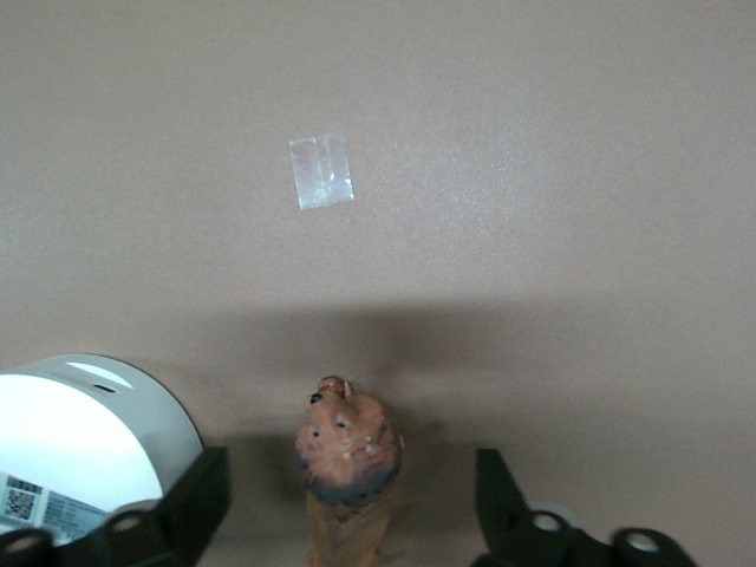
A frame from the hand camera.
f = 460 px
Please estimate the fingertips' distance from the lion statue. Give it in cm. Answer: 2.3 cm.
